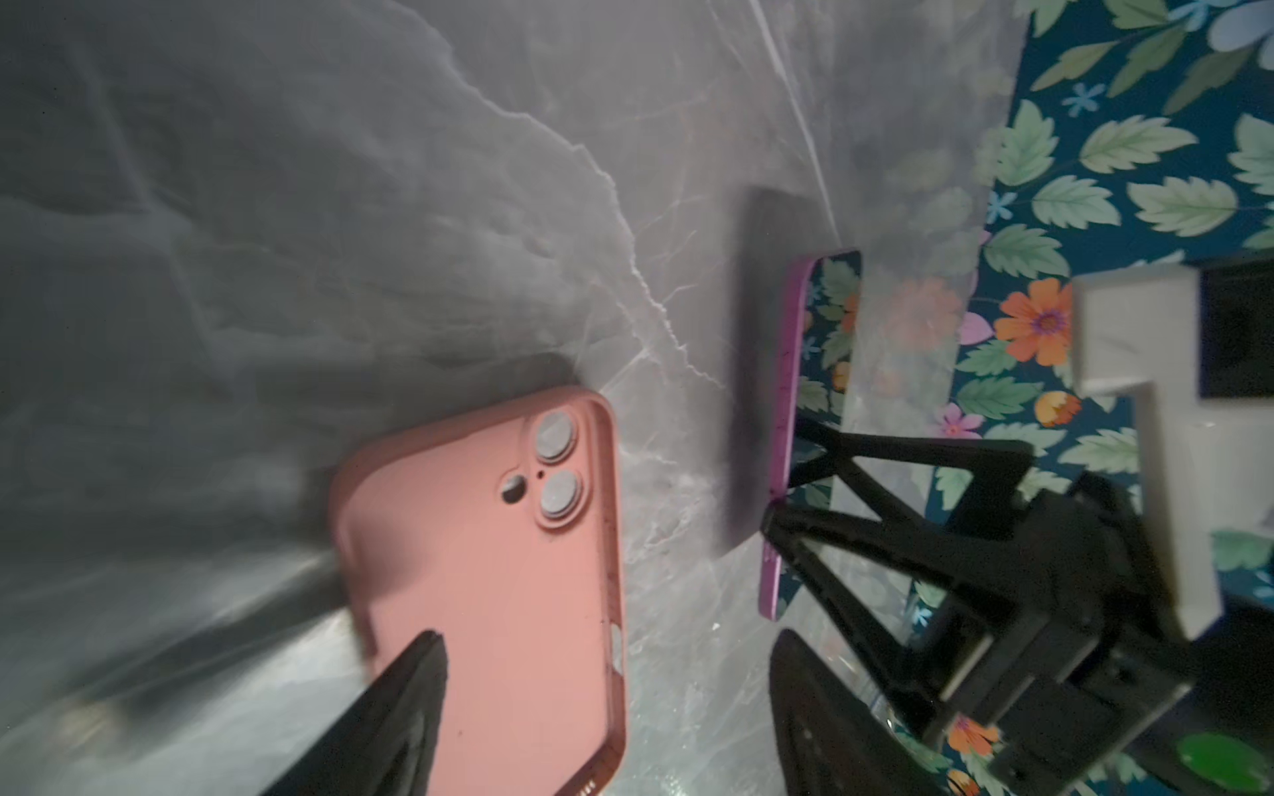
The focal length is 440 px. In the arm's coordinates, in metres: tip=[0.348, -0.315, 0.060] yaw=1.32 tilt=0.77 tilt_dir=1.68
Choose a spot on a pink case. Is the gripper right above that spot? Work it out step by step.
Pink case: at (458, 562)
Where the gripper would land: (502, 569)
Offset right in the image ≈ -0.012 m
Offset up in the image ≈ 0.007 m
Image right, in the arm's axes = (cos(yaw), sin(yaw)) = (cos(1.32), sin(1.32)) = (0.248, 0.969)
Image up, in the arm's axes = (-sin(yaw), cos(yaw)) = (-0.969, 0.248)
Move = offset right × image right + offset up × image up = -0.012 × (0.248, 0.969) + 0.007 × (-0.969, 0.248) = (-0.010, -0.010) m
New position = tip + move = (0.348, -0.315) + (-0.010, -0.010) = (0.338, -0.325) m
Distance to move = √((-0.010)² + (-0.010)²) = 0.014 m
Lined up (within 0.02 m)? 0.014 < 0.02, so yes
